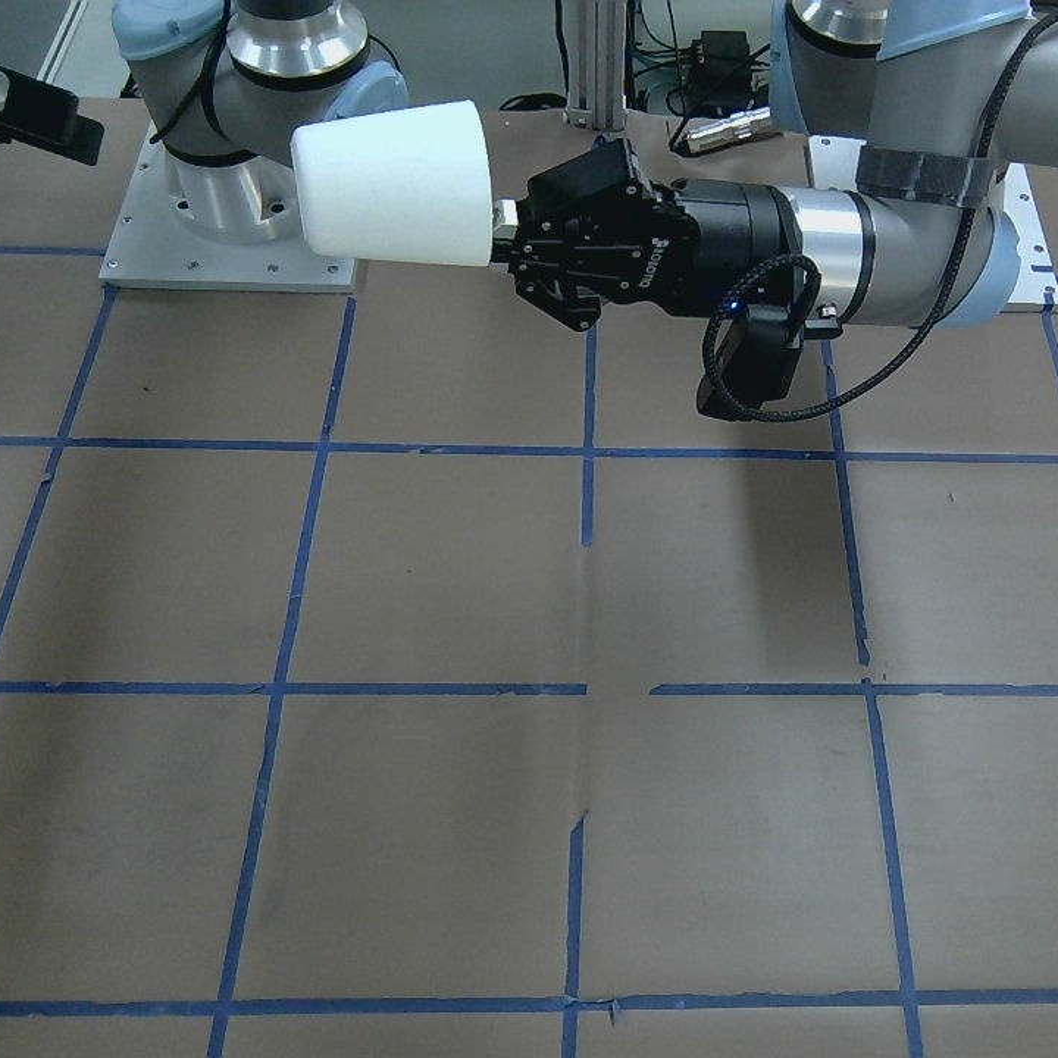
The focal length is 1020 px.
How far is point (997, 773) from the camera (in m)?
0.83
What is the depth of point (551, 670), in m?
0.86
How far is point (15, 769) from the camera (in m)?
0.80
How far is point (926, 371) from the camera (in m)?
1.04
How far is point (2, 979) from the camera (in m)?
0.72
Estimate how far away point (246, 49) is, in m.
0.84
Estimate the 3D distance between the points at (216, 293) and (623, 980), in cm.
77.2
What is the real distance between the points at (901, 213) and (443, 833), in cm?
55.5
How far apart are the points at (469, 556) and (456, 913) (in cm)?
30.2
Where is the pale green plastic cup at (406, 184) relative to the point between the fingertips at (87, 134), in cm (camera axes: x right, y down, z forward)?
15.1, 2.7, -1.0
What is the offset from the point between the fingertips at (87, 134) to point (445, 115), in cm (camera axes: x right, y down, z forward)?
16.8, -0.8, -0.3
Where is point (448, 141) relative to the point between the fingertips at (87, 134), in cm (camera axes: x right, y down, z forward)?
17.0, 0.6, -0.5
